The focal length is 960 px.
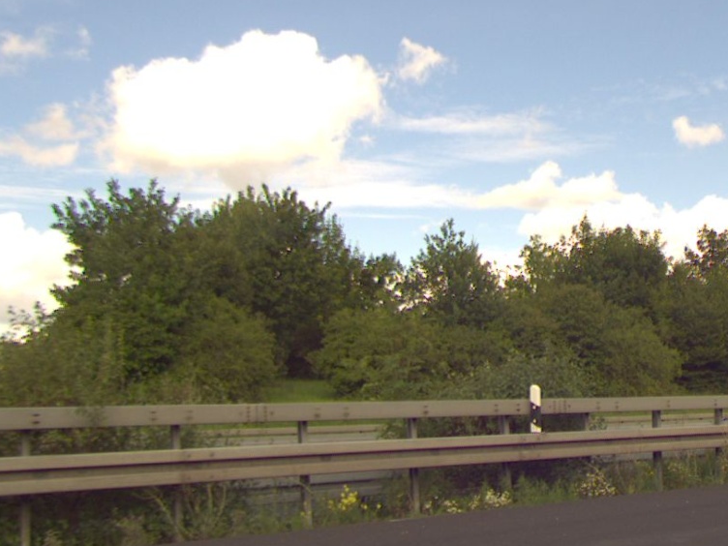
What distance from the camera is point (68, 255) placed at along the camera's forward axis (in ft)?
115

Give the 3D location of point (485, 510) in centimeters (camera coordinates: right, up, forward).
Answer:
(122, -229, 945)

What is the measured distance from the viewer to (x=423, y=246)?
40581 millimetres

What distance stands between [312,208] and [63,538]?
37.5 metres

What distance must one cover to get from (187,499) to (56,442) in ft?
4.36

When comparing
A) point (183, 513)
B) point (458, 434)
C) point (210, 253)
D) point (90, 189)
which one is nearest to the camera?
point (183, 513)

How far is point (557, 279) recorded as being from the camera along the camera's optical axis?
46.7 metres

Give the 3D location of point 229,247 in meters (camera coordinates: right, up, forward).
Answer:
(-5.30, 0.94, 40.91)

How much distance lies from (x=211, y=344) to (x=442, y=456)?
23.8m

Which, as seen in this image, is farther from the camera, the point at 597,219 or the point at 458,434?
the point at 597,219

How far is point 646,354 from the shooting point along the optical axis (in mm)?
39707

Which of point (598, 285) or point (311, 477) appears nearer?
point (311, 477)

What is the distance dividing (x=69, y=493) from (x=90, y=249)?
25.7 m

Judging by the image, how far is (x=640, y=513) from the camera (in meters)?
9.07

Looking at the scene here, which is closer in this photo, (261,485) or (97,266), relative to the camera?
(261,485)

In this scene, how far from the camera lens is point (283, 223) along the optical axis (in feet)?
149

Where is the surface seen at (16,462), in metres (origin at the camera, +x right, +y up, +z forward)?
(-2.81, -1.51, 8.37)

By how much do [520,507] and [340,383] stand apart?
29.3 m

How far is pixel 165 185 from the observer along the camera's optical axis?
1390 inches

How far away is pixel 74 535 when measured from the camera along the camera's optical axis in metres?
9.65

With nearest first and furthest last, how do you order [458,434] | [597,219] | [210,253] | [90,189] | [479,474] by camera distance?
[458,434] < [479,474] < [90,189] < [210,253] < [597,219]

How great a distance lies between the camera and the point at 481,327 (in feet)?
127

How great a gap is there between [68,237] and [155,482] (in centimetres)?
2776
